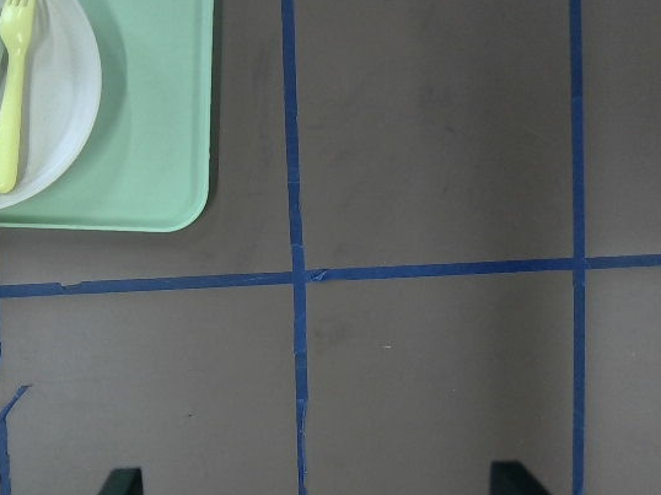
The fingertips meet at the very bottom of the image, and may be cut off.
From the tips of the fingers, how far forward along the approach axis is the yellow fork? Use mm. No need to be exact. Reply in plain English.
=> Close to 282 mm.
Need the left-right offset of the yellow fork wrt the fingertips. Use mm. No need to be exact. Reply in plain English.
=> That's 201 mm to the left.
